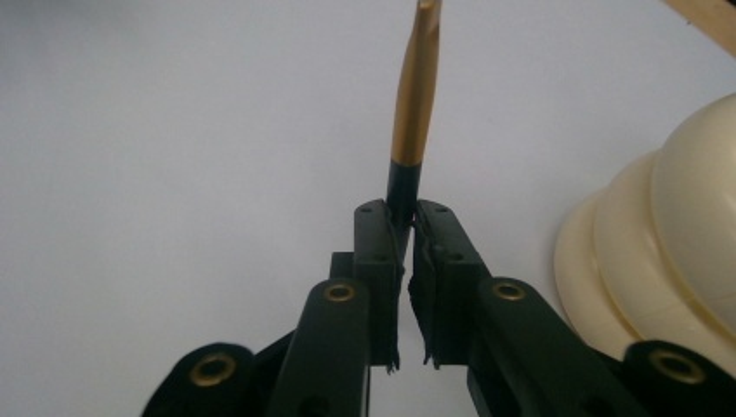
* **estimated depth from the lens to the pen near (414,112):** 8 cm.
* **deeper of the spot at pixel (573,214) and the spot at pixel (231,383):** The spot at pixel (573,214).
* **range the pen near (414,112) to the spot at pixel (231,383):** 6 cm.
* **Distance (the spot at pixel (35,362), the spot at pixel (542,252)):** 24 cm.
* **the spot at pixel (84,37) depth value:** 23 cm.
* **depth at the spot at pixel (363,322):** 6 cm.
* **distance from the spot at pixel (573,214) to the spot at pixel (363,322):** 17 cm.
